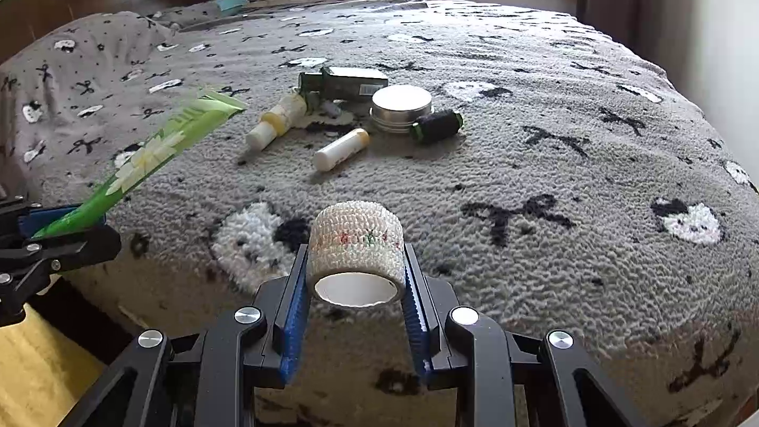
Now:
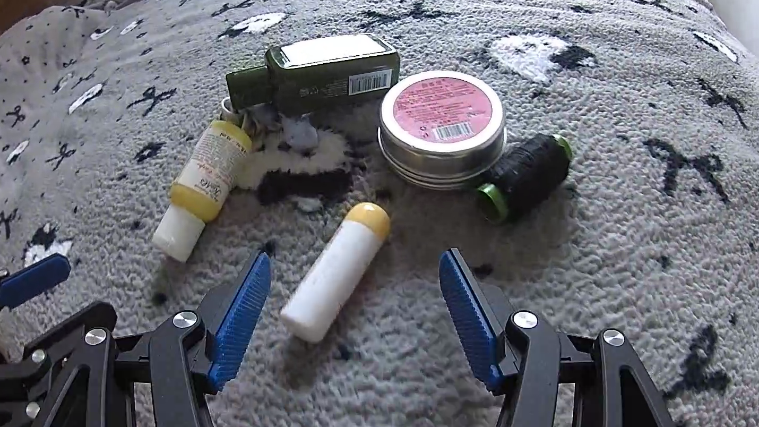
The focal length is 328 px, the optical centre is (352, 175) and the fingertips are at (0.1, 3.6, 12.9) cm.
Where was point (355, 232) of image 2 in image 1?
[352, 135]
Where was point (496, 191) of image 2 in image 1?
[417, 124]
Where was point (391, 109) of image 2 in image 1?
[378, 96]
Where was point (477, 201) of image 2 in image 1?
[411, 133]
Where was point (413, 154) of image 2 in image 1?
[384, 112]
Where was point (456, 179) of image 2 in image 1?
[403, 125]
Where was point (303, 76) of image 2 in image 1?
[338, 79]
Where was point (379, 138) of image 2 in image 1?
[371, 111]
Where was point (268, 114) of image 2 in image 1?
[316, 100]
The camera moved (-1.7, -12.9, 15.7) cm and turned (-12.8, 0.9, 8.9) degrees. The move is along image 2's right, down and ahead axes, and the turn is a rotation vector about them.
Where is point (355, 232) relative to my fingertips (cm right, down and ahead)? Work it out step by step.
Same point in image 1: (352, 135)
Lens distortion: small
Corrected for the turn = (352, 135) rotated by (12.8, -0.9, -8.9) degrees = (334, 58)
Shift in y = 58 - 232 = -174 px
Pixels from centre = 58 - 175 = -117 px
Depth = (focal length × move down - pixels from centre × move ahead) / shift = (328 × (-12.9) - (-117) × 15.7) / (-174) = (-4231.2 - (-1836.9)) / (-174) = -2394.3 / (-174) = 13.8 cm
Right of the camera = (x - centre x) × depth / focal length = (355 - 352) × 13.8 / 328 = 0.1 cm
Down from the camera = (y - centre y) × depth / focal length = (232 - 175) × 13.8 / 328 = 2.4 cm
Offset = (right, down, depth) - fingertips = (0.1, 2.4, 13.8) - (0.1, 3.6, 12.9) = (0.0, -1.2, 0.9) cm
Is that point where the fingertips would close? maybe
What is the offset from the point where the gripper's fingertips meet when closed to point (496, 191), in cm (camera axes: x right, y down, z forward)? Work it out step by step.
Same point in image 1: (417, 124)
Lens distortion: small
Corrected for the turn = (417, 124) rotated by (12.8, -0.9, -8.9) degrees = (401, 35)
Shift in y = 35 - 191 = -156 px
Pixels from centre = 35 - 175 = -140 px
Depth = (focal length × move down - pixels from centre × move ahead) / shift = (328 × (-12.9) - (-140) × 15.7) / (-156) = (-4231.2 - (-2198)) / (-156) = -2033.2 / (-156) = 13.0 cm
Right of the camera ≈ 6.1 cm
Down from the camera ≈ 0.7 cm
Offset = (right, down, depth) - fingertips = (6.1, 0.7, 13.0) - (0.1, 3.6, 12.9) = (6.0, -2.9, 0.1) cm
Is that point where the fingertips would close? no
